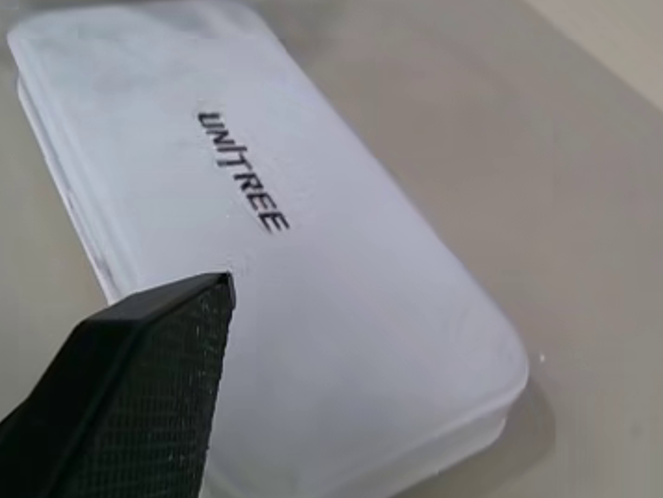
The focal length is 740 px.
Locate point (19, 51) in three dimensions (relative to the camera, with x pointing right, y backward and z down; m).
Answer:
(-0.107, -0.267, -0.068)

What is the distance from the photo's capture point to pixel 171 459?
8.0cm

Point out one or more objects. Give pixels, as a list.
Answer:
- pencil case (288, 301)

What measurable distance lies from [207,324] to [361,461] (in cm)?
8.3

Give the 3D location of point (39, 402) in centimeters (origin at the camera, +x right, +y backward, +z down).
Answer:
(-2.6, -6.9, 1.4)

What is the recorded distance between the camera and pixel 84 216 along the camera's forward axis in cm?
22.0

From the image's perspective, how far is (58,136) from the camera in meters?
0.238

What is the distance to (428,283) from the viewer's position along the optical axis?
204 mm

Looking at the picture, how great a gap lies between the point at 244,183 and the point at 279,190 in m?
0.011

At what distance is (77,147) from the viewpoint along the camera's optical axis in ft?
0.763

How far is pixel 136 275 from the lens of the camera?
0.199 meters

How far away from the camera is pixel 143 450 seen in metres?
0.073

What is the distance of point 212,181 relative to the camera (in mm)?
225
